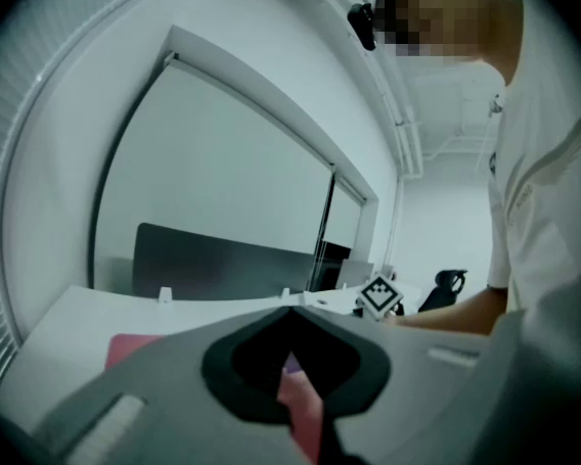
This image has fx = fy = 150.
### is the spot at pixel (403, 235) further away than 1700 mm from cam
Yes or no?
yes

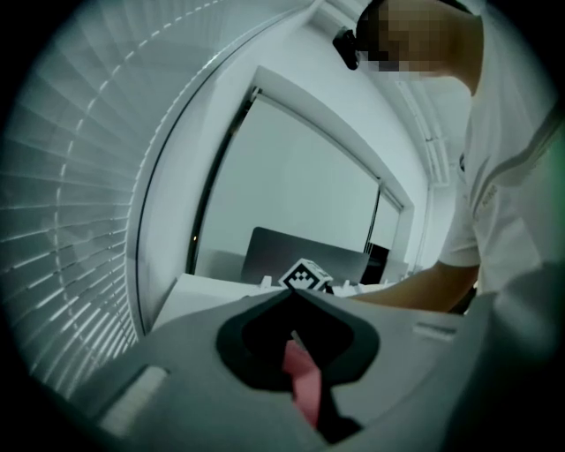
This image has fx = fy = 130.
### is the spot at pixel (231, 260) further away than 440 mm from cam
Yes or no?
yes

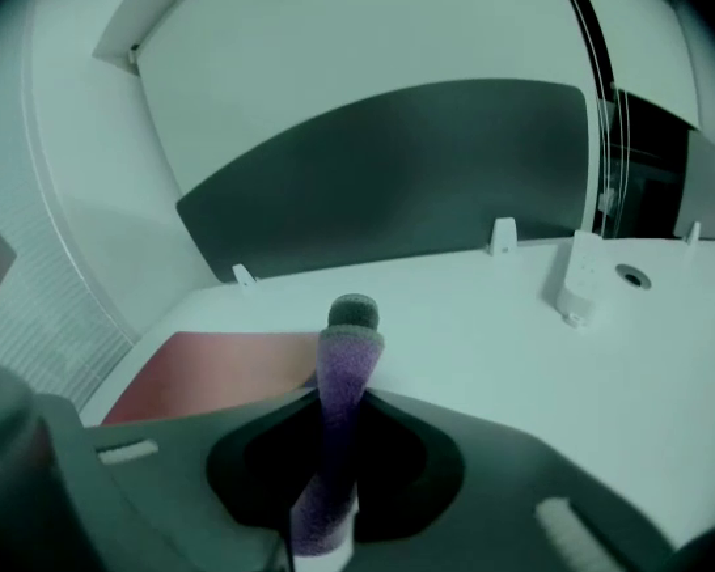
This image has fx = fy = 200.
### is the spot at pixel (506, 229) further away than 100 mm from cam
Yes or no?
yes

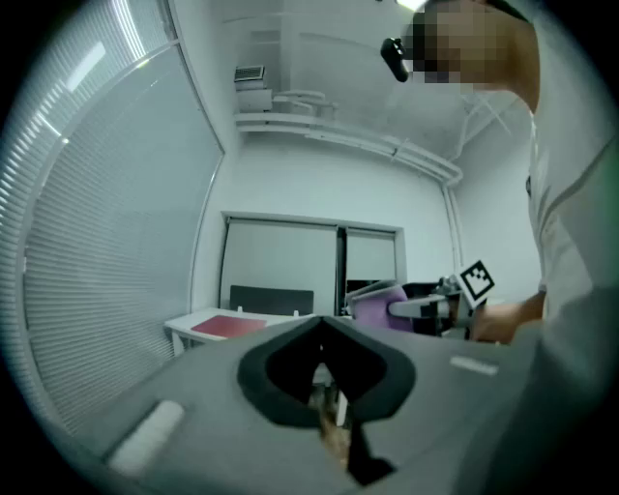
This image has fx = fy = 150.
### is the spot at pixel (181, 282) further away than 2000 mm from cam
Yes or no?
no

